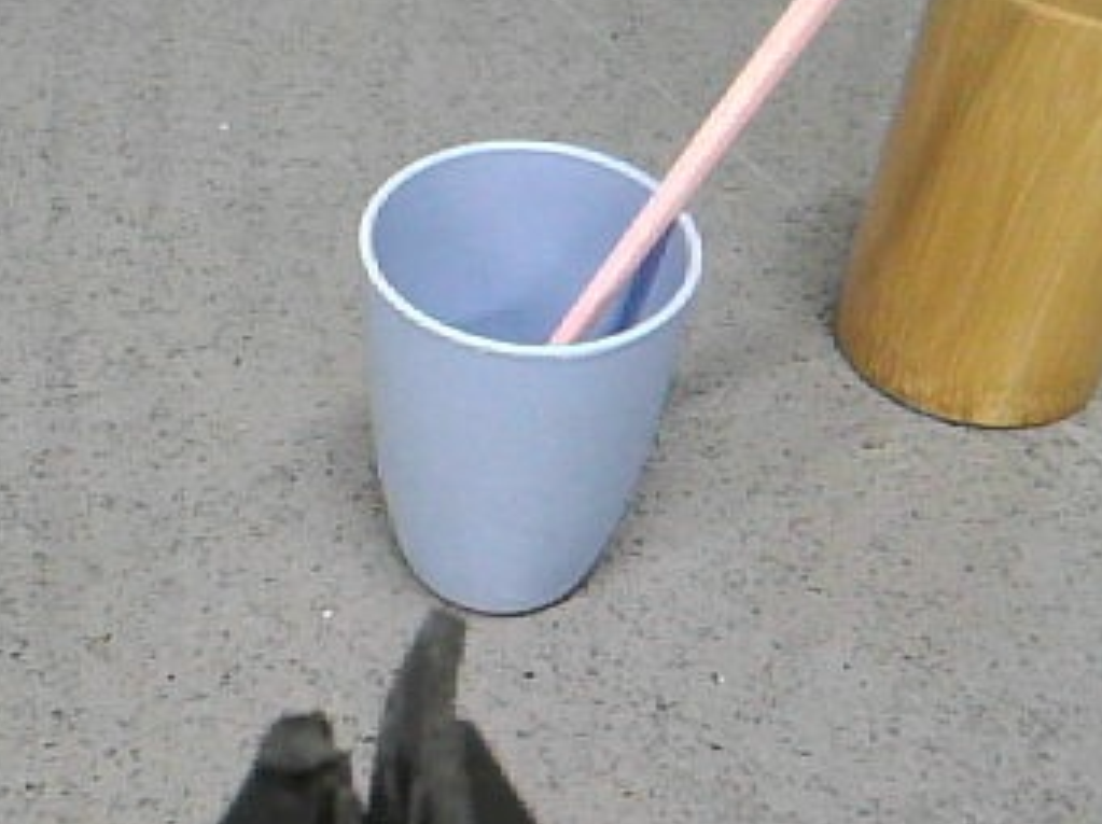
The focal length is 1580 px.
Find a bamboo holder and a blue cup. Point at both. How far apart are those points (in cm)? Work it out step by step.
Bamboo holder: at (1029, 211), depth ≈ 42.3 cm
Blue cup: at (512, 437), depth ≈ 35.6 cm
Gap across the image ≈ 15.5 cm
Depth gap = 42.3 − 35.6 = 6.7 cm
Distance = √(gap across the image² + depth gap²) = √(15.5² + 6.7²) = 16.9 cm
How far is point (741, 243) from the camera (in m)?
0.538
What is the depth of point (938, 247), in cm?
44.6
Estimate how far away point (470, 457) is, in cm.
36.7
